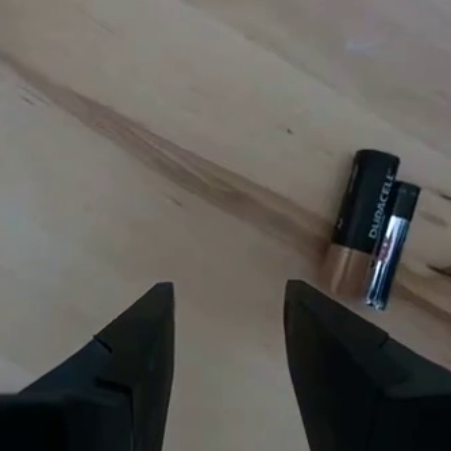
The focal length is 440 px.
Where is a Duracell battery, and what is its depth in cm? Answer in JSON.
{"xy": [363, 211], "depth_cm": 14.5}
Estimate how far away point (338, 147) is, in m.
0.150
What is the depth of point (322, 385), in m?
0.081
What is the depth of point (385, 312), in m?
0.151
